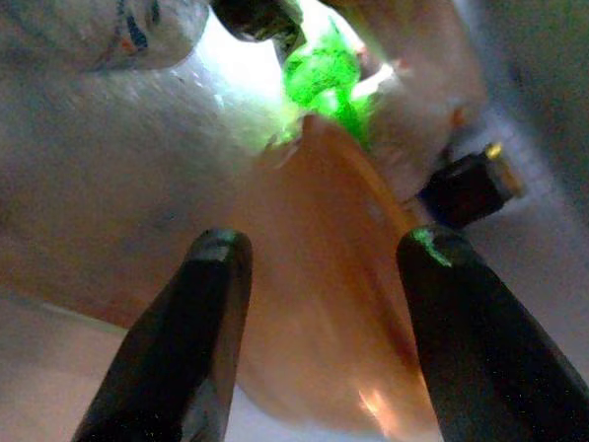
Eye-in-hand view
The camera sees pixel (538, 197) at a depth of 39.3 cm.
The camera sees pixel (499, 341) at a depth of 6.1 cm.
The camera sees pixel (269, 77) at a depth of 30.0 cm.
